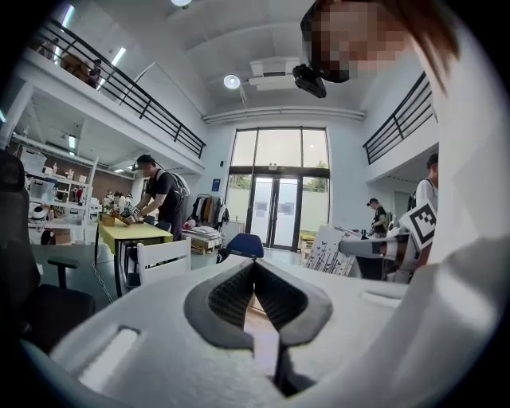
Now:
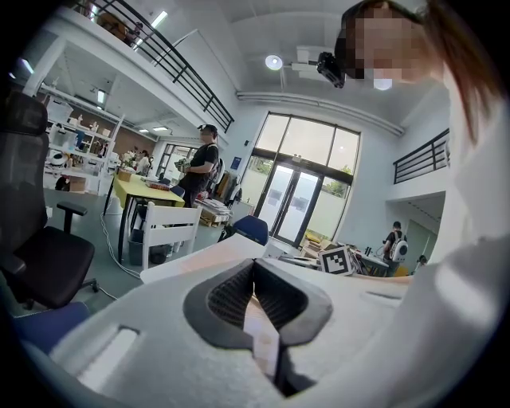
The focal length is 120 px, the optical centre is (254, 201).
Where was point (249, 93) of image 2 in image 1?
[214, 116]
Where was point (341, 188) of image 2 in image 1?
[321, 183]
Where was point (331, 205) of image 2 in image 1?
[317, 201]
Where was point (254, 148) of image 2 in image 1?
[230, 167]
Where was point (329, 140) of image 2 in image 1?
[298, 142]
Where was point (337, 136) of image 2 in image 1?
[305, 137]
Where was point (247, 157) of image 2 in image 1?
[225, 177]
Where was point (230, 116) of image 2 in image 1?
[201, 141]
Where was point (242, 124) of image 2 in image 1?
[214, 146]
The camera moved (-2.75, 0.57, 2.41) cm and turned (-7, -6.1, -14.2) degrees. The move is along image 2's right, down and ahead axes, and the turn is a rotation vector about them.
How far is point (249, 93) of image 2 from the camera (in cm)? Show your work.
In image 1: (214, 116)
Lens distortion: too large to triangulate
Depth ≈ 372.1 cm
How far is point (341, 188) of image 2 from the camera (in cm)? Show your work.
In image 1: (321, 183)
Lens distortion: too large to triangulate
Depth ≈ 330.1 cm
